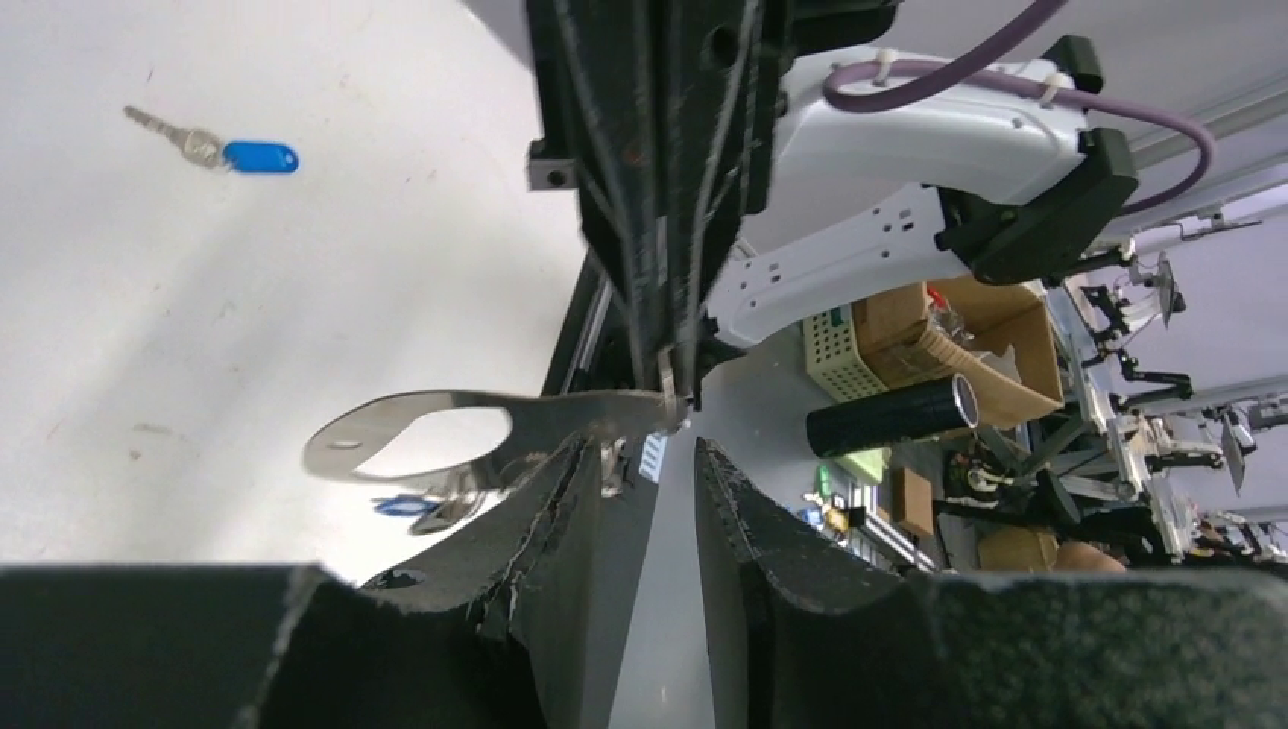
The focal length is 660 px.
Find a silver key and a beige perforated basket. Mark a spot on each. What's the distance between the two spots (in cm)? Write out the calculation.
Silver key: at (199, 143), depth ≈ 42.7 cm
Beige perforated basket: at (839, 371), depth ≈ 90.9 cm
Difference across the image ≈ 57.4 cm
Depth difference = 90.9 - 42.7 = 48.2 cm
Straight-line distance = sqrt(difference across the image^2 + depth difference^2) = sqrt(57.4^2 + 48.2^2) = 75.0 cm
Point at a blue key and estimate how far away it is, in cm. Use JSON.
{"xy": [266, 158], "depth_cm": 45.2}
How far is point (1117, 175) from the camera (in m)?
0.35
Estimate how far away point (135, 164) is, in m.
0.40
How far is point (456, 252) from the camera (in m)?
0.56
